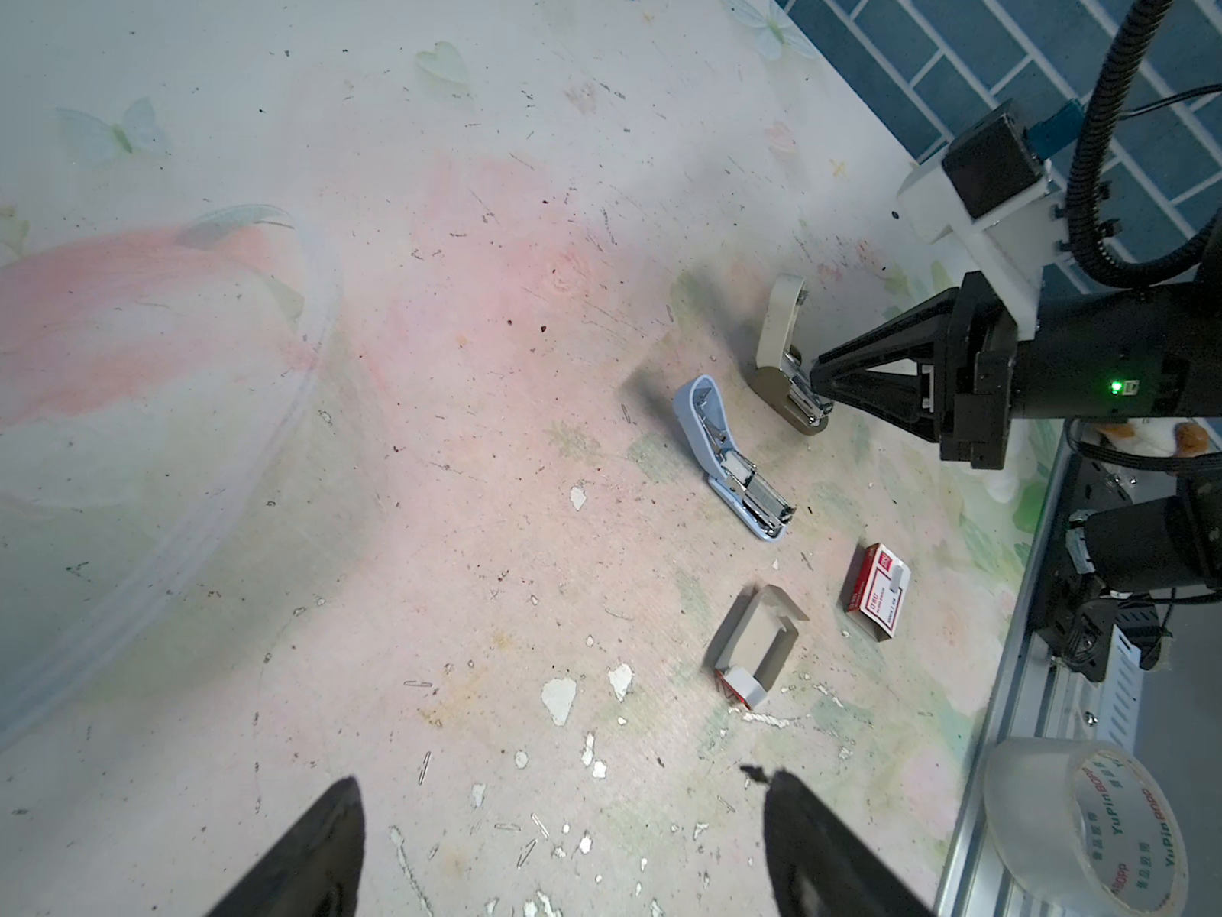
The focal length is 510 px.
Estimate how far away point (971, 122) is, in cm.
53.7
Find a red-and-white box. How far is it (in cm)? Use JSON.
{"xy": [883, 581], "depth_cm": 33.7}
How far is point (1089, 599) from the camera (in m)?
0.40
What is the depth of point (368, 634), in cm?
23.6
